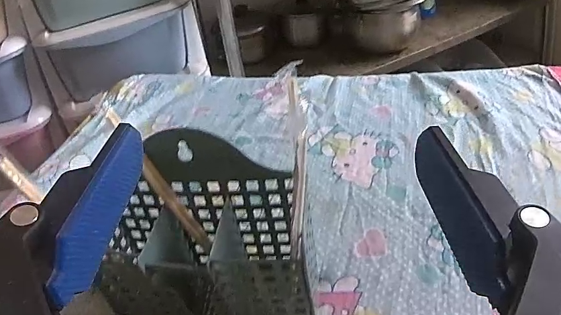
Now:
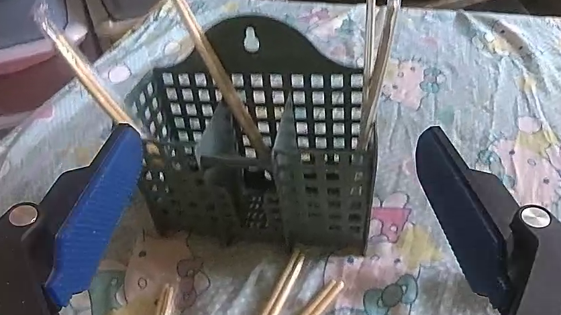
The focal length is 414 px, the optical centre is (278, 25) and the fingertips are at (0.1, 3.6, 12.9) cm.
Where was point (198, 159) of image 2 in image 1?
[143, 267]
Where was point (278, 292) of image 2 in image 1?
out of view
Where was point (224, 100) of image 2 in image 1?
[166, 205]
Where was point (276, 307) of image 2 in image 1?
out of view
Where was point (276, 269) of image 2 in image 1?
out of view
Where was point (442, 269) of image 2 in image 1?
out of view
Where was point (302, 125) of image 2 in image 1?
[245, 224]
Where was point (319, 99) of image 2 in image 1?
[257, 201]
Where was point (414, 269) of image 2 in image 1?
out of view
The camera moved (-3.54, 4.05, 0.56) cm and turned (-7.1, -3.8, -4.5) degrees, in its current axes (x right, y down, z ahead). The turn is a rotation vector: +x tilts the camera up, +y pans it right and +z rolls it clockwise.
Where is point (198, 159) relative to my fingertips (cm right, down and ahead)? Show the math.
Same point in image 1: (143, 267)
Lens distortion: too large to triangulate
Estimated depth ~ 25.3 cm
Right of the camera ~ -5.1 cm
Down from the camera ~ 8.7 cm
Offset = (right, down, depth) - fingertips = (-5.1, 8.7, 25.3) - (0.1, 3.6, 12.9) = (-5.2, 5.1, 12.4) cm
Between the fingers? no
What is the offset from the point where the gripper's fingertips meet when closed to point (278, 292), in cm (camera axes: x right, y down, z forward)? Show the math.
Same point in image 1: out of view, so can't triangulate
Estimated depth ~ 24.0 cm
Right of the camera ~ 0.0 cm
Down from the camera ~ 18.3 cm
Offset = (right, down, depth) - fingertips = (0.0, 18.3, 24.0) - (0.1, 3.6, 12.9) = (-0.1, 14.7, 11.1) cm
Between the fingers? no
